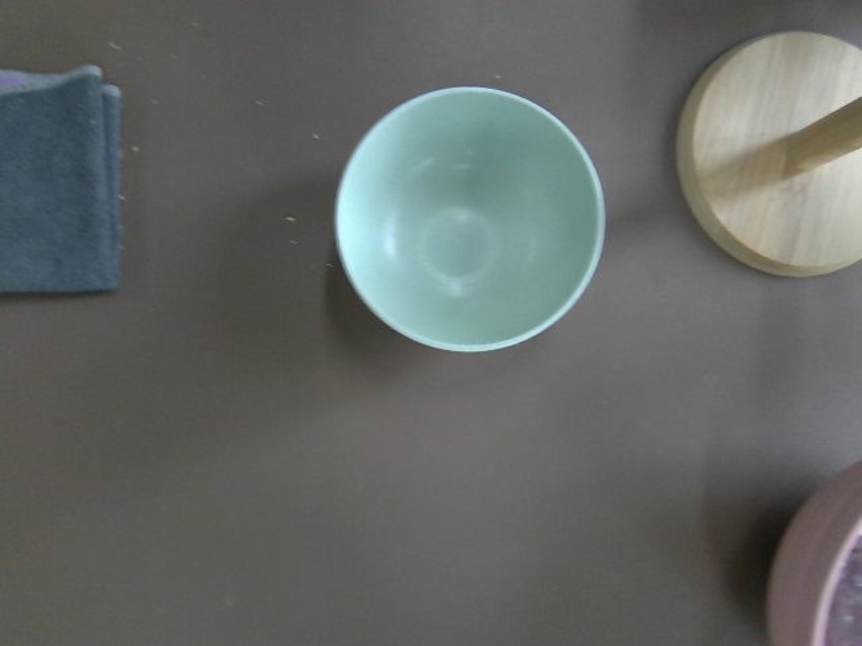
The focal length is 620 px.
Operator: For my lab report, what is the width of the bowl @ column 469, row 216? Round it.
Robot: 14 centimeters
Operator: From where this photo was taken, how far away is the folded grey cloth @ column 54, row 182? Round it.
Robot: 34 centimeters
